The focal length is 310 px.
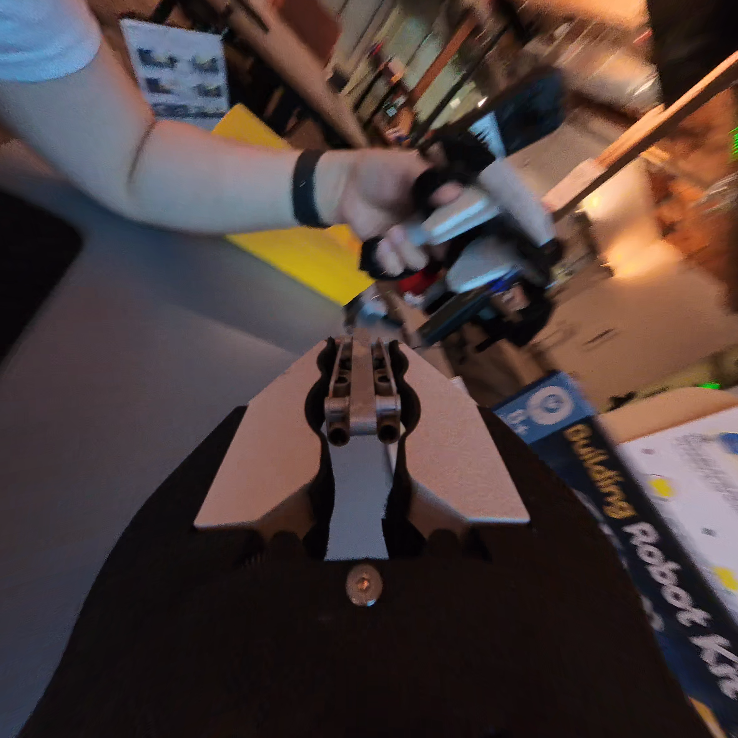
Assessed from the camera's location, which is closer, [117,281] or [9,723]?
[9,723]

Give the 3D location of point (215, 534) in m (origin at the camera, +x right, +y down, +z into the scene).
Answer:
(-0.030, 0.033, 0.061)

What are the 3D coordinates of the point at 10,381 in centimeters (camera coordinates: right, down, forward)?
(-23.0, 0.8, 19.9)

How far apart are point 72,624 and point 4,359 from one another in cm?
16.8

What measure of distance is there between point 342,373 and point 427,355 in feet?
2.047

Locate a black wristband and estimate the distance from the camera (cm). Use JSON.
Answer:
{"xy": [307, 187], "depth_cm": 26.2}

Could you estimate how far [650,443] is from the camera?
0.366 metres

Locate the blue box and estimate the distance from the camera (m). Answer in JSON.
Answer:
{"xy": [623, 491], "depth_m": 0.277}

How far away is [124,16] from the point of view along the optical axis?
217.3cm

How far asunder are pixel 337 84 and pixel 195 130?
85.90 inches

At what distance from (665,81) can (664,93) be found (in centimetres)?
10.2

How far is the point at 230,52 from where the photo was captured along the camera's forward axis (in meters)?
1.757

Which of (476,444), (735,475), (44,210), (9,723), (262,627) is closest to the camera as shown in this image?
(262,627)

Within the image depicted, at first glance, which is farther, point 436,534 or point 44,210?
point 44,210

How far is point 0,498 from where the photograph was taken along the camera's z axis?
0.554 feet

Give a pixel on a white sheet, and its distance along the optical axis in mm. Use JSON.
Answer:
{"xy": [687, 499], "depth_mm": 331}

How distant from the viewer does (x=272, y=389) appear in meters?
0.101

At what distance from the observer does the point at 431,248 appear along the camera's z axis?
0.258 metres

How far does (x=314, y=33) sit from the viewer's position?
201.2 centimetres

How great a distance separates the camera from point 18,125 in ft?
0.801
